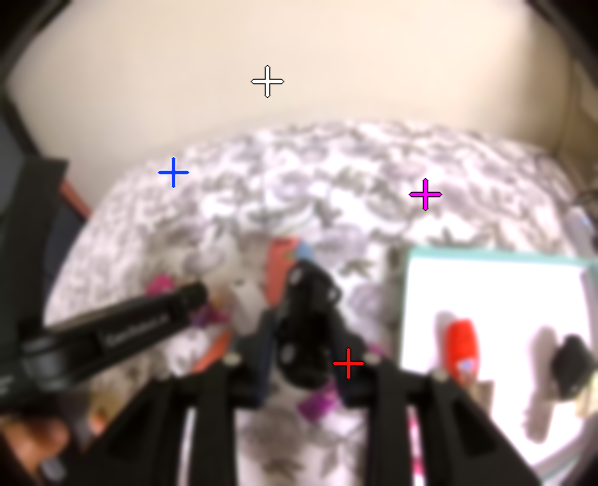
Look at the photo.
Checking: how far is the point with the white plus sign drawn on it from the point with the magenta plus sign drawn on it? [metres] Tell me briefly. About 0.368 meters.
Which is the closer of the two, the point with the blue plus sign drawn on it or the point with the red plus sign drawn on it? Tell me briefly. It's the point with the red plus sign drawn on it.
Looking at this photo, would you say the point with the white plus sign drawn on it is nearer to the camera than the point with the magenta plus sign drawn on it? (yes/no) No
